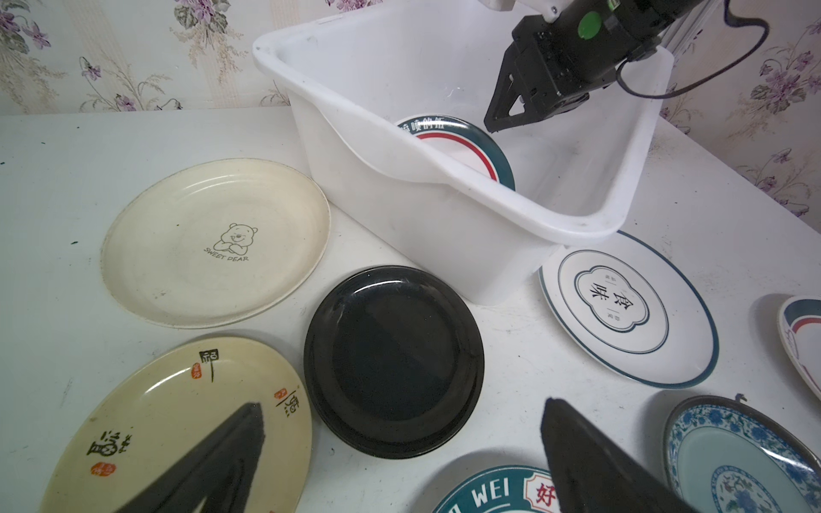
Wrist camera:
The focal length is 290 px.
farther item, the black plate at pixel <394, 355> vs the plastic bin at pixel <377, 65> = plastic bin
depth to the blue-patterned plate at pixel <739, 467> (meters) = 0.233
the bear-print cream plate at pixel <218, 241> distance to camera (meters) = 0.304
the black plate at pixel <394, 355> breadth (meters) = 0.147
